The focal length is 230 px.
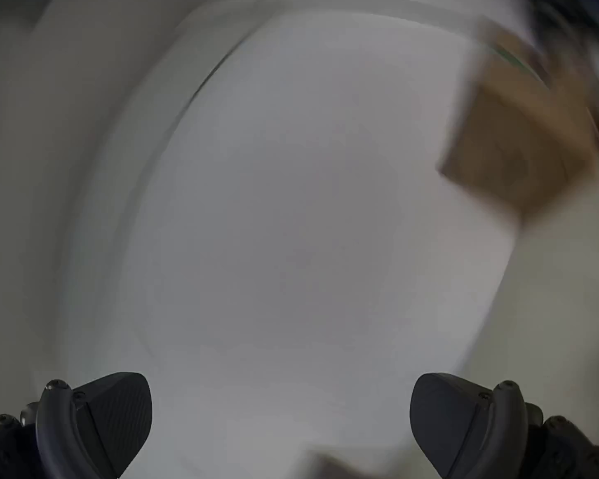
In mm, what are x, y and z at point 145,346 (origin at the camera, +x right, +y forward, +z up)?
(-1289, 1538, -876)

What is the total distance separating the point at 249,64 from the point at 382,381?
2316 millimetres

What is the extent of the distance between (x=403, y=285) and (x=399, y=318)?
14.7 cm

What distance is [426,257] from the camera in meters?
0.944

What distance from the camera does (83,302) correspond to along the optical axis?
1618 millimetres

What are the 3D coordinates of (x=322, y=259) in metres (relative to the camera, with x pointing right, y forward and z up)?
(0.110, 1.121, -0.097)

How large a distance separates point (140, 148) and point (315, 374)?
2.023 metres

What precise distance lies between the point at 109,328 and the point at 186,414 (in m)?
1.326

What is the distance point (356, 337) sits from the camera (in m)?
0.992

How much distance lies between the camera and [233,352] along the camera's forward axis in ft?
3.982

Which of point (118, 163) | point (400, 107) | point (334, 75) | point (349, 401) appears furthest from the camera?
point (118, 163)

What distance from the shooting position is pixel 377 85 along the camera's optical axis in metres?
1.161

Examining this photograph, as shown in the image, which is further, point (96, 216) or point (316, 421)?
point (96, 216)

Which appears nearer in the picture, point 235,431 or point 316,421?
point 316,421

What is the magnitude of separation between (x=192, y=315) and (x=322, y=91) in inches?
64.92

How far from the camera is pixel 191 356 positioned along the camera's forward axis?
1.330 meters

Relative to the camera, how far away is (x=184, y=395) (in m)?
1.309

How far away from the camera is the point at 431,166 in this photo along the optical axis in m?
1.000

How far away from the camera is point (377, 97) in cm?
115.0

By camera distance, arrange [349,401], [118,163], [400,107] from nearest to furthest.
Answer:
1. [349,401]
2. [400,107]
3. [118,163]

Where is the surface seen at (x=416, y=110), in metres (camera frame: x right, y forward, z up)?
(0.636, 1.062, 0.707)

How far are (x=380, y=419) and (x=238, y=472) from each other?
1121mm

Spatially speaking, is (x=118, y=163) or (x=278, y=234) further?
(x=118, y=163)
